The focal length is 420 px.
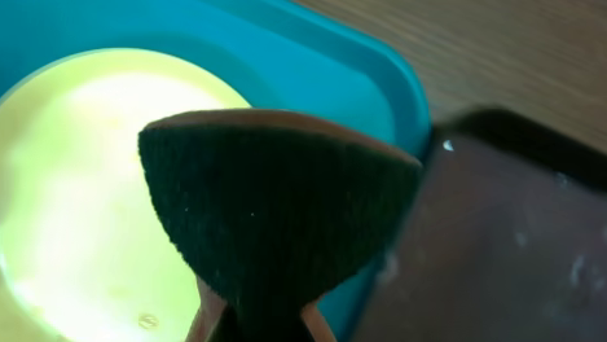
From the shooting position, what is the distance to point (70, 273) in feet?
0.73

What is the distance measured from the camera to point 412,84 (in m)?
0.23

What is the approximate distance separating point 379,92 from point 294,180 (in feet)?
0.57

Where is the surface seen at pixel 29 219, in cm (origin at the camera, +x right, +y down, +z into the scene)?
(-15.6, 2.8, 22.3)

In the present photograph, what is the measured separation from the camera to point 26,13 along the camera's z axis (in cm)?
22.9

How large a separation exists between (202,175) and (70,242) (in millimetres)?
191

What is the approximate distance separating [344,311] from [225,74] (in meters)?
0.15

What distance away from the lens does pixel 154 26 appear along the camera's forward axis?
23.3 cm

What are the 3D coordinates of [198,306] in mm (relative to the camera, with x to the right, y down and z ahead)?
(-58, 75, 228)

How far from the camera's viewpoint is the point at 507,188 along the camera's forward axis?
0.24 metres

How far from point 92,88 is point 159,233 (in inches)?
3.57

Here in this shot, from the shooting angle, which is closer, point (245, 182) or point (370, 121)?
point (245, 182)

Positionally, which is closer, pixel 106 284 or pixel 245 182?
pixel 245 182

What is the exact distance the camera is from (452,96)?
0.796 ft

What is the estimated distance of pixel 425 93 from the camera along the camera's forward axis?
22.6cm

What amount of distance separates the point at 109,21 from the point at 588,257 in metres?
0.30

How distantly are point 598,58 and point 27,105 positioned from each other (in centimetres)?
31.7

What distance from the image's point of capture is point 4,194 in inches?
8.74

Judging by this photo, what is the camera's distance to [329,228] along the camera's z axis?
0.254 ft

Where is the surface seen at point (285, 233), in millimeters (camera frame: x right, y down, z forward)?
(-3, 11, 75)

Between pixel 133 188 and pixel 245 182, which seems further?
pixel 133 188
